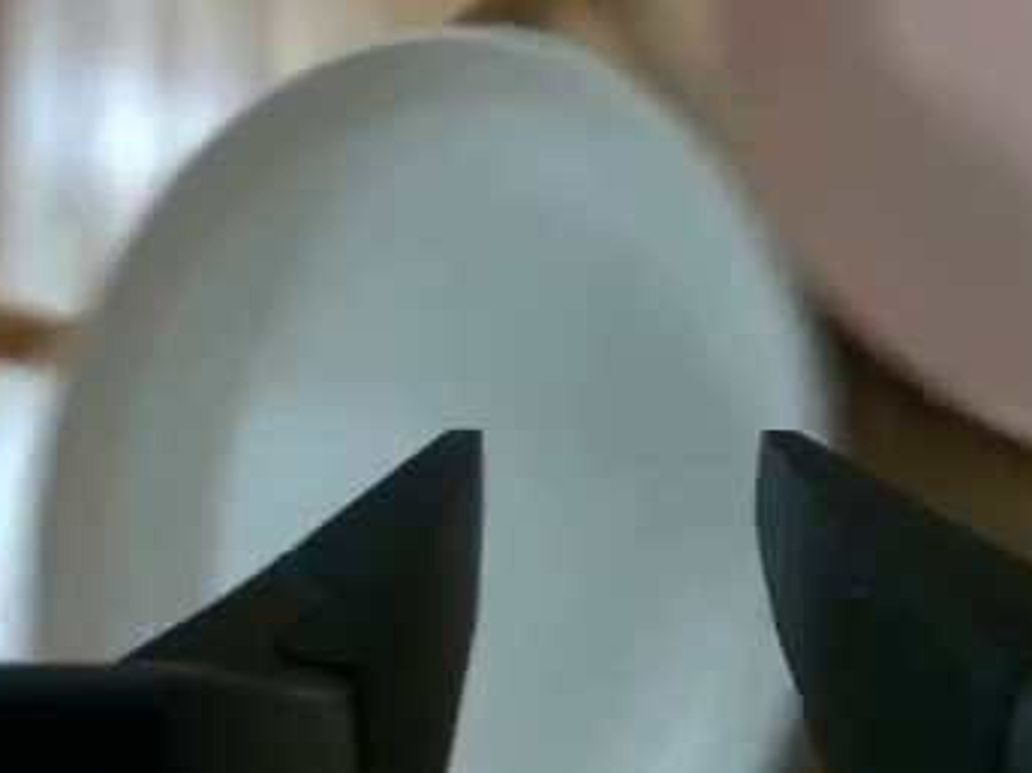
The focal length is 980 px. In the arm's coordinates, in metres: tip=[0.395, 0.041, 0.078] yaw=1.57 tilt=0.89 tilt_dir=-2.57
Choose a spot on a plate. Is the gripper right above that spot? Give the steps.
Plate: at (449, 251)
Going straight down, the gripper lands at: (853, 545)
Error right in the picture ≈ -0.088 m
Error up in the picture ≈ 0.076 m
Picture right, in the arm's axes = (cos(yaw), sin(yaw)) = (cos(1.57), sin(1.57)) = (0.001, 1.000)
Picture up, in the arm's axes = (-sin(yaw), cos(yaw)) = (-1.000, 0.001)
Move = error right * picture right + error up * picture up = -0.088 * (0.001, 1.000) + 0.076 * (-1.000, 0.001) = (-0.076, -0.088) m
New position = tip + move = (0.395, 0.041) + (-0.076, -0.088) = (0.319, -0.047) m
Distance to move = sqrt((-0.076)^2 + (-0.088)^2) = 0.116 m
Lined up (within 0.02 m)? 0.116 >= 0.02, so no
